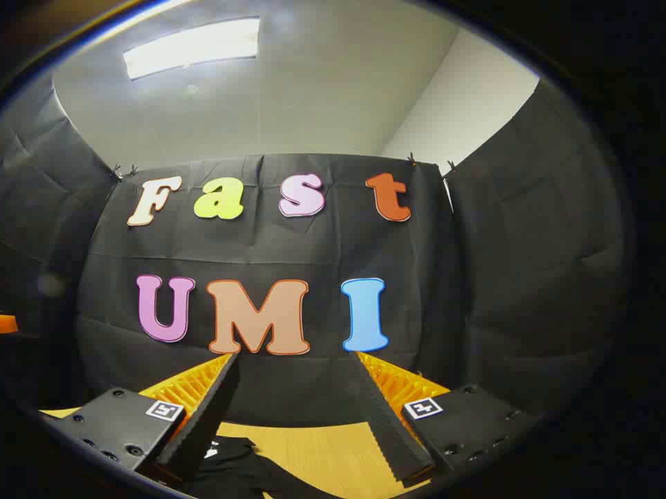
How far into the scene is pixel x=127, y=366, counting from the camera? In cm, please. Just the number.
49.6
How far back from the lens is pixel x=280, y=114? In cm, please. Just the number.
177.2
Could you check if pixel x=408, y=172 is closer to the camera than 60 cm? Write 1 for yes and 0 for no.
0
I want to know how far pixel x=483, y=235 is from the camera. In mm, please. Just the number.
862
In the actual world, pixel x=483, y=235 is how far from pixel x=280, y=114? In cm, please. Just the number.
198.0
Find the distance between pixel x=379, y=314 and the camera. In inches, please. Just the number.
30.6
